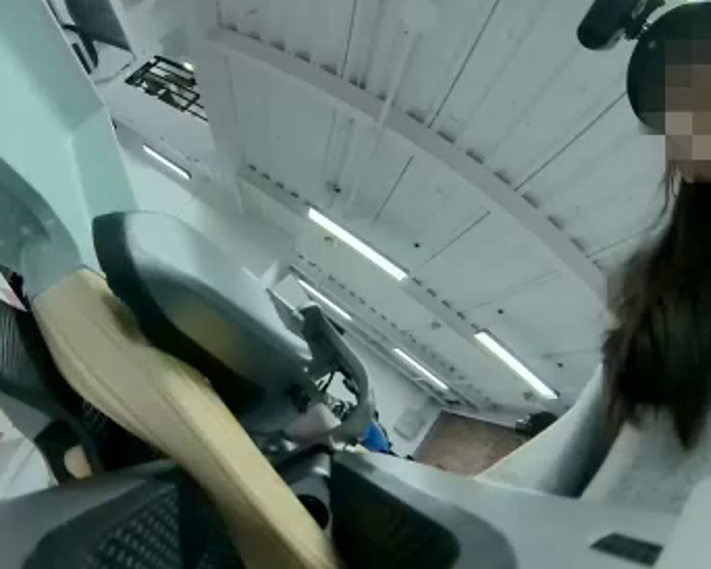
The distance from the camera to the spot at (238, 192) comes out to 4.46 m.
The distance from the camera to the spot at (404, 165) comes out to 2.59 m.
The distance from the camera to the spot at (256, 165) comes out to 3.93 m.
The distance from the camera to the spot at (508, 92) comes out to 1.64 m.
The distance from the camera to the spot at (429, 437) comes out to 5.59 m.
